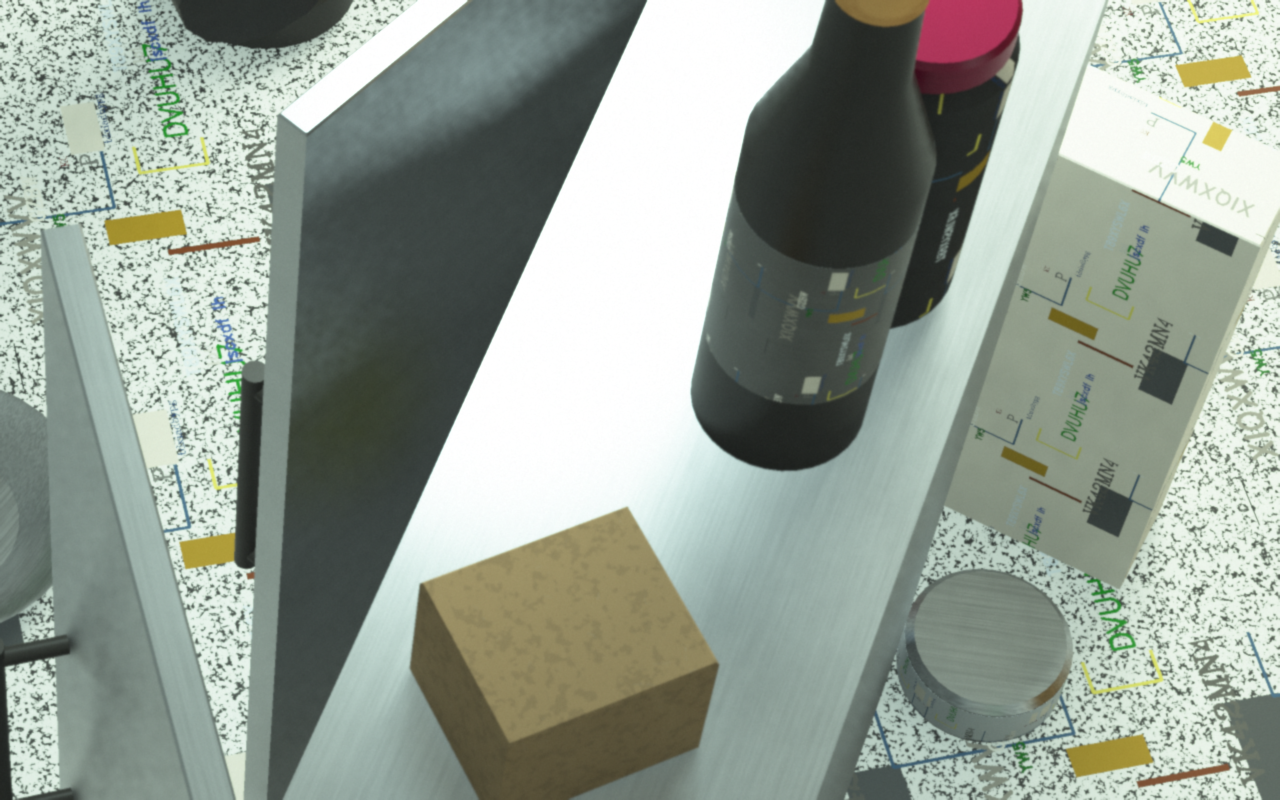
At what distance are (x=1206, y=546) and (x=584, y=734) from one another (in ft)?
2.884

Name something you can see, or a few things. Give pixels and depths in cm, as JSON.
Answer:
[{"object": "box", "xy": [562, 662], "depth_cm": 115.5}]

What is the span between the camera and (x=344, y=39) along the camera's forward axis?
2.103 metres

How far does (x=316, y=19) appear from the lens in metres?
2.083

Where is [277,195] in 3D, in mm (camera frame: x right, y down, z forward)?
(-130, -73, 1366)

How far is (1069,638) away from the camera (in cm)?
189.7

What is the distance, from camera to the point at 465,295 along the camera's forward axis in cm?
154.2

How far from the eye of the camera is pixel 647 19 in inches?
53.97

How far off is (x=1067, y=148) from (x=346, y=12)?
53.1 centimetres

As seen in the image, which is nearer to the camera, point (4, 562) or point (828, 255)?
point (828, 255)

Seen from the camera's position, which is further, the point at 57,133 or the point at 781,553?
the point at 57,133

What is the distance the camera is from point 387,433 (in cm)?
156.6

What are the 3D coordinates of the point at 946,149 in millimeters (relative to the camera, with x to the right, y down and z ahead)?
(98, -80, 1216)

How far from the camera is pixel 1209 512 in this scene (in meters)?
1.989

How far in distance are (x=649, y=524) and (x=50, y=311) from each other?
22.5 cm

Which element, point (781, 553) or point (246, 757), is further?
point (246, 757)

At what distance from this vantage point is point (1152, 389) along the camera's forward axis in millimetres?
1821

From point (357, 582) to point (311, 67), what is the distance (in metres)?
0.517
